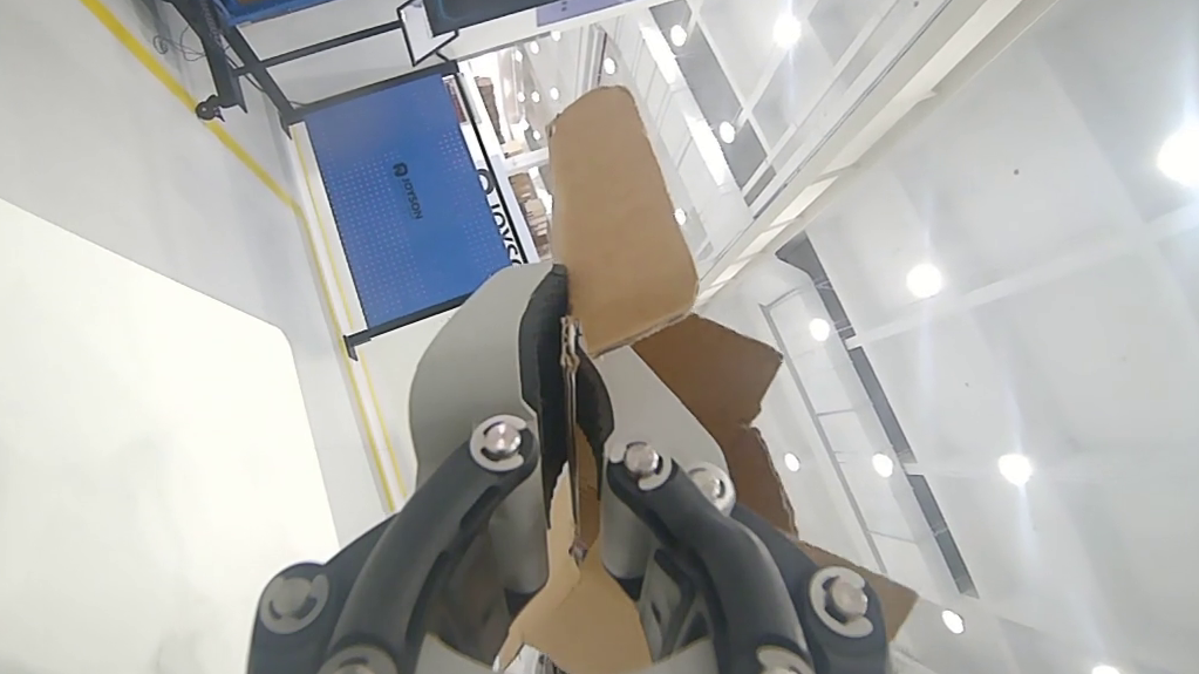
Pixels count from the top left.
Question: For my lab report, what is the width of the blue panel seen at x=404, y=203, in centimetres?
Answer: 86.3 cm

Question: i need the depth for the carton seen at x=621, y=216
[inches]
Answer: 4.8 in

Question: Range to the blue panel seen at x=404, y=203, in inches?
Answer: 128.6 in

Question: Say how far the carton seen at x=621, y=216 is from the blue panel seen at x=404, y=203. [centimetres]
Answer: 335.8 cm

